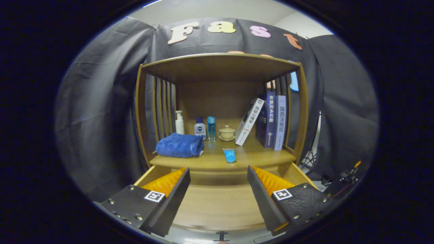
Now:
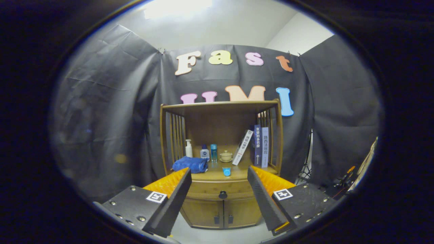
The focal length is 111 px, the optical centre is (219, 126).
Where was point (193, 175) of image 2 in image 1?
[185, 162]
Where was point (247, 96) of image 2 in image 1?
hidden
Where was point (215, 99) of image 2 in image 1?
hidden
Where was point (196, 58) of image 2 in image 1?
[194, 28]
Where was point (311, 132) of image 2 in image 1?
[319, 114]
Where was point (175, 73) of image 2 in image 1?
[168, 42]
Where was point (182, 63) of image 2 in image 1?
[176, 33]
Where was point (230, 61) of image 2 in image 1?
[233, 30]
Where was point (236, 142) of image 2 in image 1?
[240, 115]
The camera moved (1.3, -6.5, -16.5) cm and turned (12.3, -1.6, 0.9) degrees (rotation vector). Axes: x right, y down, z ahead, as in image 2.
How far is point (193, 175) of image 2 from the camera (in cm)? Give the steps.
In image 1: (185, 162)
Lens distortion: too large to triangulate
Depth ≈ 49.7 cm
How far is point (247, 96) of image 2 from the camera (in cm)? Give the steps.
In image 1: hidden, so can't triangulate
Depth ≈ 89.9 cm
